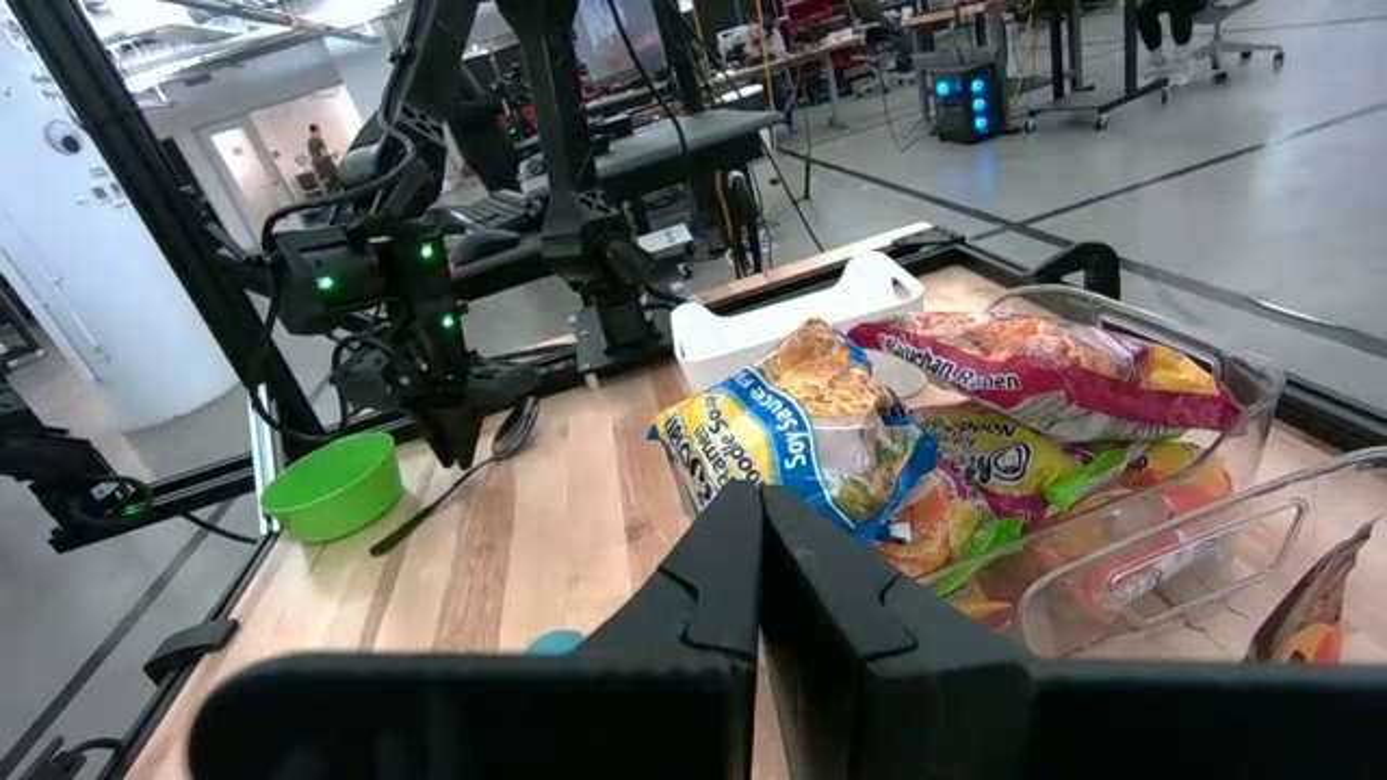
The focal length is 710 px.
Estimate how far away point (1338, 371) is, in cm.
178.1
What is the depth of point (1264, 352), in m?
1.935
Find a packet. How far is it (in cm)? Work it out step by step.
Location: (1086, 382)
Edge pixels: (1035, 427), (1052, 322)
Size in the image = √((1052 - 1035)² + (427 - 322)²) = 106 px
Real size ≈ 4.4 cm
Distance = focal length · real size / size in the image = 710 · 4.4 / 106 = 29.5 cm
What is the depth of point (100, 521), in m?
0.740
